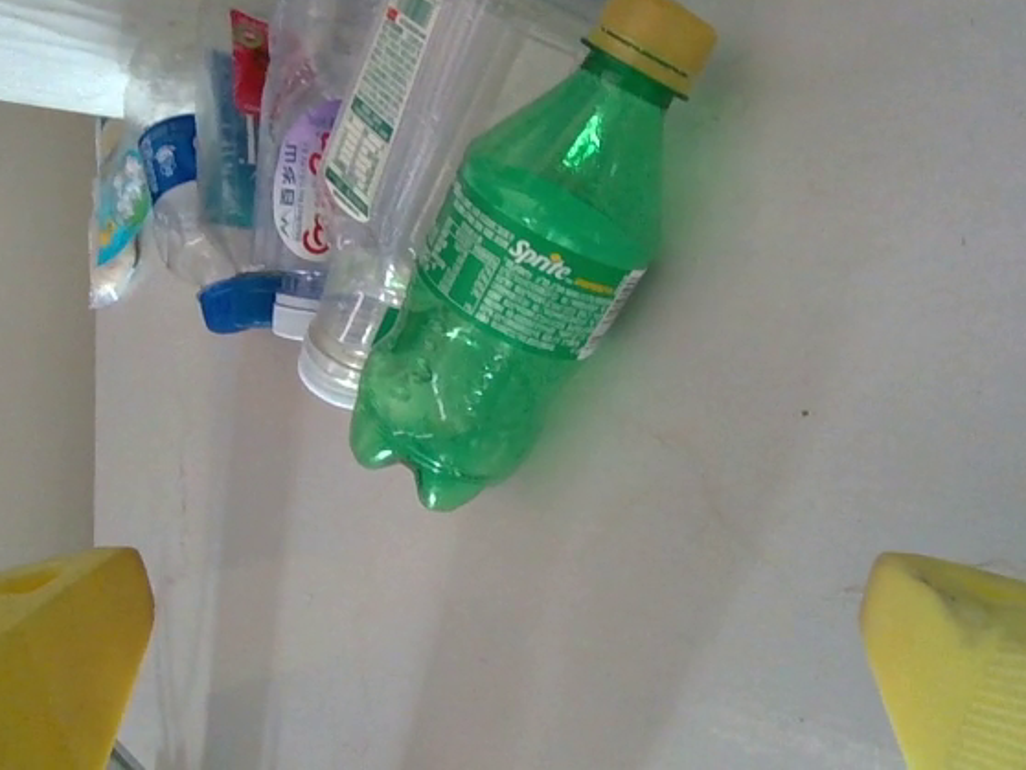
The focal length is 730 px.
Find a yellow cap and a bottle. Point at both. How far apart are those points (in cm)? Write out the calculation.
Yellow cap: pixel (644, 30), depth ≈ 17.4 cm
Bottle: pixel (543, 237), depth ≈ 18.1 cm
Offset across the image ≈ 5.5 cm
Depth offset = 18.1 - 17.4 = 0.7 cm
Distance = √(offset across the image² + depth offset²) = √(5.5² + 0.7²) = 5.5 cm
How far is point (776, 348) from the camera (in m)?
0.19
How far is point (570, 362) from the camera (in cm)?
20.5
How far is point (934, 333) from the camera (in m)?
0.17
